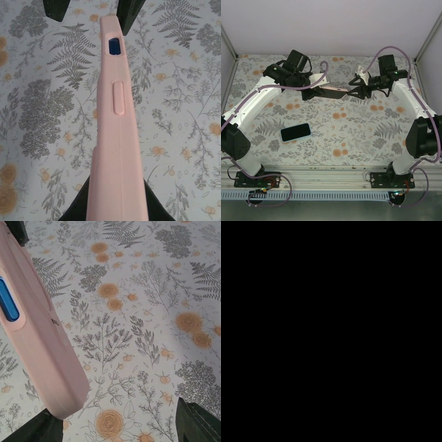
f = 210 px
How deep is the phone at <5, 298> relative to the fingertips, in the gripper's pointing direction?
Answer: 0.8 centimeters.
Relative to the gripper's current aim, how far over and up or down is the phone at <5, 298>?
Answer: 4.6 centimeters left, 5.2 centimeters up.
